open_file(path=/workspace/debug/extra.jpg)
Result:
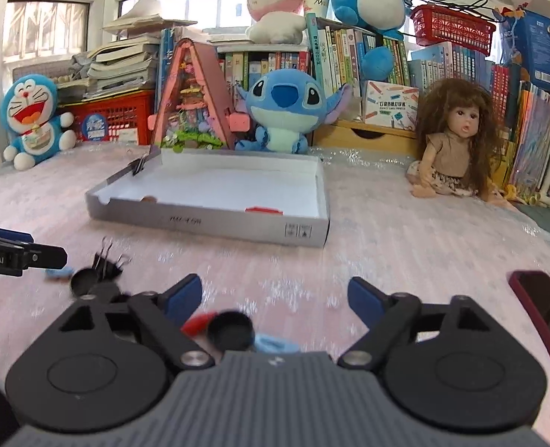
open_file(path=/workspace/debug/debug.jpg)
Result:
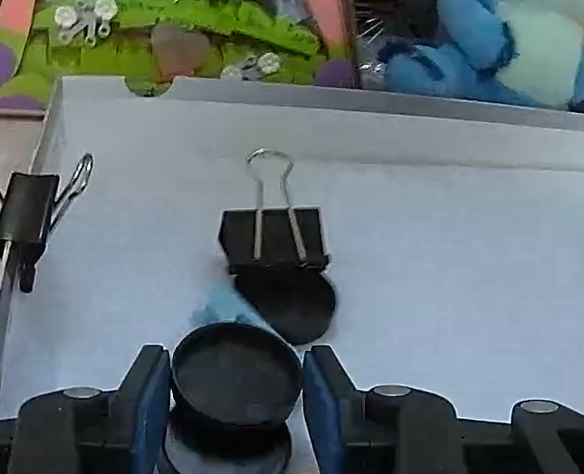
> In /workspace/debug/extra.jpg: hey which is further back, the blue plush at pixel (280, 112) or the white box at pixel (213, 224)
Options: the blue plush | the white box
the blue plush
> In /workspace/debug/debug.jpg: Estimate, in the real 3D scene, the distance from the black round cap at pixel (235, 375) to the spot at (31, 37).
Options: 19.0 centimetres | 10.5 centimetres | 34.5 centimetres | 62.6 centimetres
19.0 centimetres
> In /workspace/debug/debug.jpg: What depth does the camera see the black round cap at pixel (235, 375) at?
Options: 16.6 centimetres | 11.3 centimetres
16.6 centimetres
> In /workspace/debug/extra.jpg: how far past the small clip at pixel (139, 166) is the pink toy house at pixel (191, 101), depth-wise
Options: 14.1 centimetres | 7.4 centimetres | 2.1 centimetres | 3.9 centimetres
7.4 centimetres
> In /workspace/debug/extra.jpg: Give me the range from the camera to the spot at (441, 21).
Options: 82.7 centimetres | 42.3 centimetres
42.3 centimetres
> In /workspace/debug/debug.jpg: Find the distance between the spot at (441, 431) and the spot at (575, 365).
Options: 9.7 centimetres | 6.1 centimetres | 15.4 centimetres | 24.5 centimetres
15.4 centimetres
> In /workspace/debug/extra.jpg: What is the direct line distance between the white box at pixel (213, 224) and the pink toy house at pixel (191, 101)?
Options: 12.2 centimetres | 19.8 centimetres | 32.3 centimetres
32.3 centimetres
